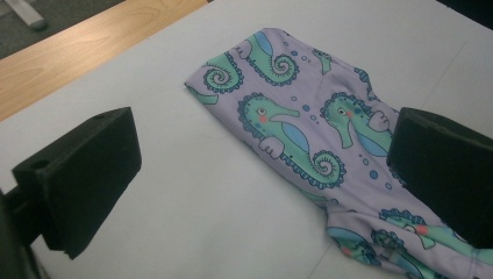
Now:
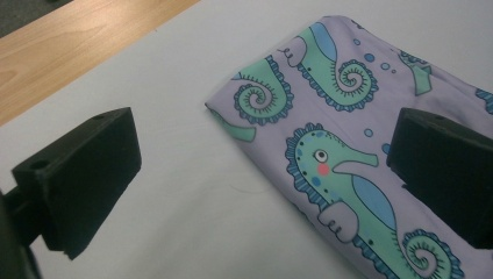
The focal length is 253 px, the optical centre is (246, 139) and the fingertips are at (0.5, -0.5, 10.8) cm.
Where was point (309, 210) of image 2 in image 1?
[253, 142]
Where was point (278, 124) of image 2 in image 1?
[233, 93]
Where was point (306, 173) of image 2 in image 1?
[251, 121]
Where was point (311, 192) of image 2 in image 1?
[254, 131]
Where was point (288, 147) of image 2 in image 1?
[240, 106]
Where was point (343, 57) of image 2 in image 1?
[277, 53]
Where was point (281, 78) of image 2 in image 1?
[235, 66]
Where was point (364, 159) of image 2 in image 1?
[290, 113]
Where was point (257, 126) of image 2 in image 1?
[219, 94]
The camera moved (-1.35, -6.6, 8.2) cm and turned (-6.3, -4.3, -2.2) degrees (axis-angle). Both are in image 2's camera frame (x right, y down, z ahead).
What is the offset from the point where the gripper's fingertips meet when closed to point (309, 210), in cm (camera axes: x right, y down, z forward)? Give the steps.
Same point in image 1: (253, 142)
Lens distortion: small
Without the rotation = (253, 142) rotated by (6.3, 4.3, 2.2) degrees = (273, 115)
Disparity in y = 115 − 210 = -95 px
Pixels from centre = 115 − 139 = -24 px
Depth = (focal length × move down − pixels from centre × move ahead) ÷ disparity = (253 × (-6.6) − (-24) × 8.2) ÷ (-95) = (-1669.8 − (-196.8)) ÷ (-95) = -1473 ÷ (-95) = 15.5 cm
Right of the camera = (x − centre x) × depth ÷ focal length = (309 − 246) × 15.5 ÷ 253 = 3.9 cm
Down from the camera = (y − centre y) × depth ÷ focal length = (210 − 139) × 15.5 ÷ 253 = 4.3 cm
Offset = (right, down, depth) − fingertips = (3.9, 4.3, 15.5) − (0.5, -0.5, 10.8) = (3.4, 4.8, 4.7) cm
Between the fingers? no
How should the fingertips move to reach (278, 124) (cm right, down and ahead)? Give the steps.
Same point in image 1: (233, 93)
Lens distortion: small
Without the rotation = (233, 93) rotated by (6.3, 4.3, 2.2) degrees = (254, 63)
Disparity in y = 63 − 124 = -61 px
Pixels from centre = 63 − 139 = -76 px
Depth = (focal length × move down − pixels from centre × move ahead) ÷ disparity = (253 × (-6.6) − (-76) × 8.2) ÷ (-61) = (-1669.8 − (-623.2)) ÷ (-61) = -1046.6 ÷ (-61) = 17.2 cm
Right of the camera = (x − centre x) × depth ÷ focal length = (278 − 246) × 17.2 ÷ 253 = 2.2 cm
Down from the camera = (y − centre y) × depth ÷ focal length = (124 − 139) × 17.2 ÷ 253 = -1.0 cm
Offset = (right, down, depth) − fingertips = (2.2, -1.0, 17.2) − (0.5, -0.5, 10.8) = (1.7, -0.5, 6.4) cm
Between the fingers? no
